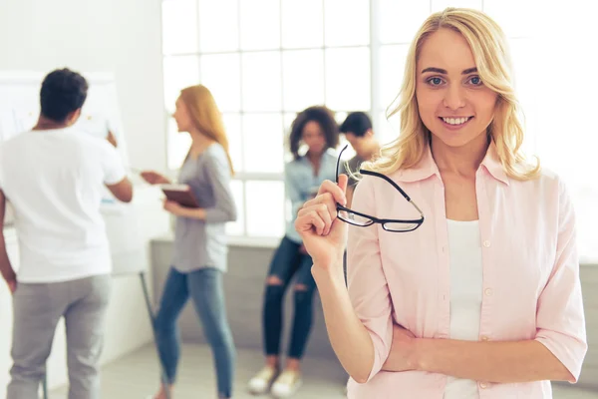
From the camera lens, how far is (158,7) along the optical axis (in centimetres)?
491

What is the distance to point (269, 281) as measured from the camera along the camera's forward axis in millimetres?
3961

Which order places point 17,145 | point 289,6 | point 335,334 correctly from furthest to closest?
point 289,6 → point 17,145 → point 335,334

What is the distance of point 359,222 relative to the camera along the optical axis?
1.30 m

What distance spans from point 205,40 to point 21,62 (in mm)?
1502

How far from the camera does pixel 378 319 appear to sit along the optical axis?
1252 mm

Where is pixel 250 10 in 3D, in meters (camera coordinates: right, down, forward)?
(-0.32, -1.25, 4.70)

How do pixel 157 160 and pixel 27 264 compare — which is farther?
pixel 157 160

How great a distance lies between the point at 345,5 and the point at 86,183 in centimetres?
231

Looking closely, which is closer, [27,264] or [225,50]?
[27,264]

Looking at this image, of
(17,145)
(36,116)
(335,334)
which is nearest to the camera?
(335,334)

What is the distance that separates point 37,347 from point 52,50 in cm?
181

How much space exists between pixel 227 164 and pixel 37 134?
91cm

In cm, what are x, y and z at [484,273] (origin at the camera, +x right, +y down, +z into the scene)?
(32, 13, 124)

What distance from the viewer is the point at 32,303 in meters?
2.76

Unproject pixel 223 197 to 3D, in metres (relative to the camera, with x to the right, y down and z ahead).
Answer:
(-0.34, -0.01, 3.23)

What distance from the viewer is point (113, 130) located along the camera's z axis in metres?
4.24

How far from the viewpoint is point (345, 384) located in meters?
3.91

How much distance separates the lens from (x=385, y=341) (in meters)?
1.25

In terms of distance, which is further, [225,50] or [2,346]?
[225,50]

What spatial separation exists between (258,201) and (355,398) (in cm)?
350

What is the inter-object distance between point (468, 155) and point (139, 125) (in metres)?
3.62

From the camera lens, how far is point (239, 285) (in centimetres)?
450
